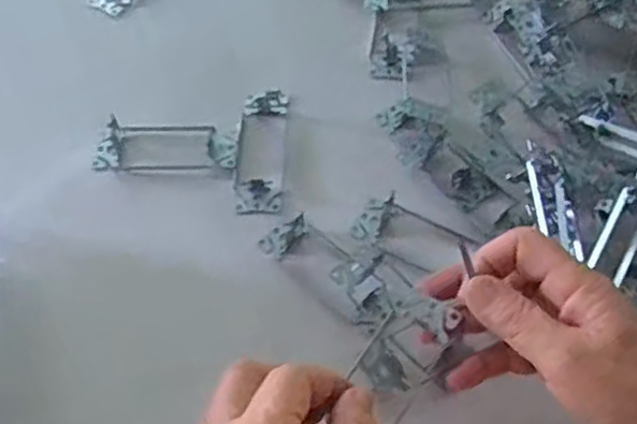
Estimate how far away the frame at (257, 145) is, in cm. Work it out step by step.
Edges: (265, 90), (256, 214)
Actual span ~ 9.0 cm
Apparent span = sqrt((265 - 256)**2 + (214 - 90)**2) = 124 px
Focal length ~ 740 px
Distance from the camera = focal length * actual span / apparent span = 740 * 9.0 / 124 = 53.7 cm
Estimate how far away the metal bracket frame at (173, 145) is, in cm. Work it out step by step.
Edges: (97, 143), (237, 150)
Actual span ~ 10.2 cm
Apparent span = sqrt((237 - 97)**2 + (150 - 143)**2) = 140 px
Distance from the camera = focal length * actual span / apparent span = 740 * 10.2 / 140 = 53.9 cm
